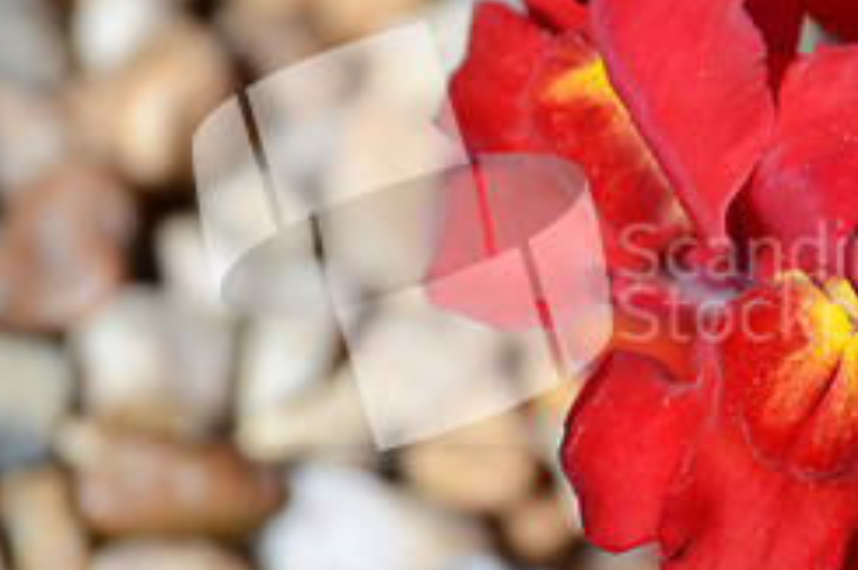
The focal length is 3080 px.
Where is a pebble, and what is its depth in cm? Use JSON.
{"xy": [358, 540], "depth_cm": 21.7}
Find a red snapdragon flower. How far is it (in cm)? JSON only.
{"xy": [775, 267], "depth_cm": 15.6}
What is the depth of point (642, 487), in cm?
15.5
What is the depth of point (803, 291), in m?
0.154
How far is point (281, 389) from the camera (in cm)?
22.6
